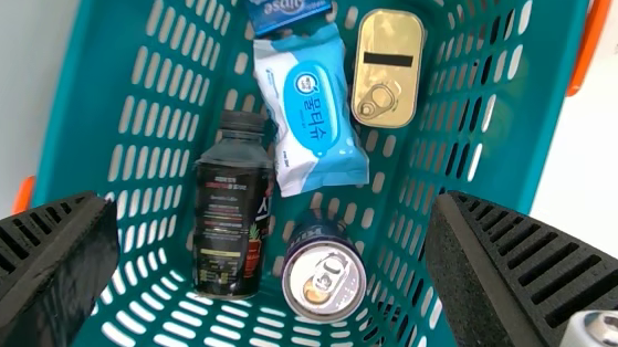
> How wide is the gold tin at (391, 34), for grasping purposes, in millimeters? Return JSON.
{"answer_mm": 54}
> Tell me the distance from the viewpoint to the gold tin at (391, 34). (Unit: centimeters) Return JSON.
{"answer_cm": 37}
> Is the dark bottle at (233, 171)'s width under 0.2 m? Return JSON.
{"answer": true}
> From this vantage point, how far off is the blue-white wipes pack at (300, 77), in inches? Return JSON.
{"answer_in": 14}
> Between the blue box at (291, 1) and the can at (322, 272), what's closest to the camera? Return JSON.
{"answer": "can"}
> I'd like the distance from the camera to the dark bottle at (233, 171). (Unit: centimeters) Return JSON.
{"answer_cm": 36}
